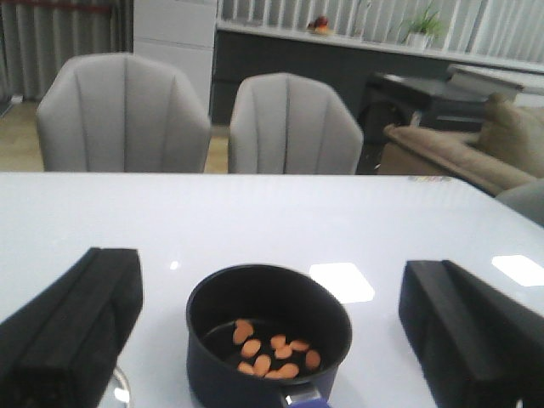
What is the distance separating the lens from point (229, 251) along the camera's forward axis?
2.200 ft

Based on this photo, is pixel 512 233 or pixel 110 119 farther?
pixel 110 119

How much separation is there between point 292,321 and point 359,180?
0.583 metres

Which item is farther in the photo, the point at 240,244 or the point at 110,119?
the point at 110,119

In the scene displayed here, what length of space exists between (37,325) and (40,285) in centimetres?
53.6

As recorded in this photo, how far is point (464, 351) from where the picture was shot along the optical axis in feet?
0.246

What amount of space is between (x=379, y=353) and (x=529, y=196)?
0.730 m

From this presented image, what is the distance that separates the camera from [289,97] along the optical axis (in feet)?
4.723

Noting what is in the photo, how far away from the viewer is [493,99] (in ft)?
6.055

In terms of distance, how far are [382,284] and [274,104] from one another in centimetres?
88.6

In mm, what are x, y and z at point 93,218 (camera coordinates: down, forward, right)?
(55, 699, -300)

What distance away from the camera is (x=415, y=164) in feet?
5.896

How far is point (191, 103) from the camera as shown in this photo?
50.35 inches

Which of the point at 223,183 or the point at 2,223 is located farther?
the point at 223,183

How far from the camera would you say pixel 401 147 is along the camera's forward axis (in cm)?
187.7

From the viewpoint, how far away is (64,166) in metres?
1.182

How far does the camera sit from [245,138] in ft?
4.305

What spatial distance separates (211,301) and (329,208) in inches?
17.30

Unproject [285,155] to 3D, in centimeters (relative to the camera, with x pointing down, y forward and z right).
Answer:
(-10.3, 147.0, 4.3)

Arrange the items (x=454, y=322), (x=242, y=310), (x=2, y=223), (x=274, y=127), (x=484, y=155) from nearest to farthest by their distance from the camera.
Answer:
(x=454, y=322), (x=242, y=310), (x=2, y=223), (x=274, y=127), (x=484, y=155)

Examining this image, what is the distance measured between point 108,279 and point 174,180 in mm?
804

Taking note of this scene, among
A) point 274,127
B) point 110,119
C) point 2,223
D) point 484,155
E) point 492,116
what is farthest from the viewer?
point 492,116

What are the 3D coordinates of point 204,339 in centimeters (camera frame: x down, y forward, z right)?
(17.7, 48.0, -7.8)
